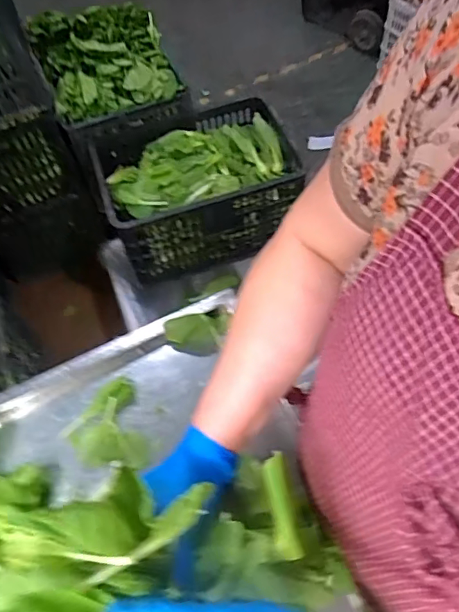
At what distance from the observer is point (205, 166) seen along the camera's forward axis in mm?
1196

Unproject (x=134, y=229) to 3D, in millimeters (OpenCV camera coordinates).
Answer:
(-221, -179, 1145)

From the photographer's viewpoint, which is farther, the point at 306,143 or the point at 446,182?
the point at 306,143

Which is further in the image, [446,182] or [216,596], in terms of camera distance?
[216,596]

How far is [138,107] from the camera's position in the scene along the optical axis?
122.6cm

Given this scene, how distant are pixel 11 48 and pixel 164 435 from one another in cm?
90.8

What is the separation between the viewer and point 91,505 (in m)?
0.330

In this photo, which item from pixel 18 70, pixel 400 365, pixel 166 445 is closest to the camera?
pixel 400 365

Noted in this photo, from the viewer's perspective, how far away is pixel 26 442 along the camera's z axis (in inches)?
24.81

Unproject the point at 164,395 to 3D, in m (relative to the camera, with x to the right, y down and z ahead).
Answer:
(-0.085, 0.117, 0.644)

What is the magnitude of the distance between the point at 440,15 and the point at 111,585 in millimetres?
388

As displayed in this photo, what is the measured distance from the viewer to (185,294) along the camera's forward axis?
1.520 metres

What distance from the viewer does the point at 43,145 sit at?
1243mm

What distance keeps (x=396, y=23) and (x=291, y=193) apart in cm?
115.8

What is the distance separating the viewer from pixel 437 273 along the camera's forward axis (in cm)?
24.7

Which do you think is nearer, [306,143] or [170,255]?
[170,255]

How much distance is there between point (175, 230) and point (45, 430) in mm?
656

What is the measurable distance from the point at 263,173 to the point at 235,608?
1056 mm

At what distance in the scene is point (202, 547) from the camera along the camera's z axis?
40.0 cm

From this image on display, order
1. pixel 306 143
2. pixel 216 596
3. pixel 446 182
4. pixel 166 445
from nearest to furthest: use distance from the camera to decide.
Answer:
pixel 446 182 < pixel 216 596 < pixel 166 445 < pixel 306 143

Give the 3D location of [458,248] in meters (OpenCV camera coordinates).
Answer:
(0.113, -0.028, 0.241)

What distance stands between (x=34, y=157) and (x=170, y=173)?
372 mm

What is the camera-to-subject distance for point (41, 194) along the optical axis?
4.434 ft
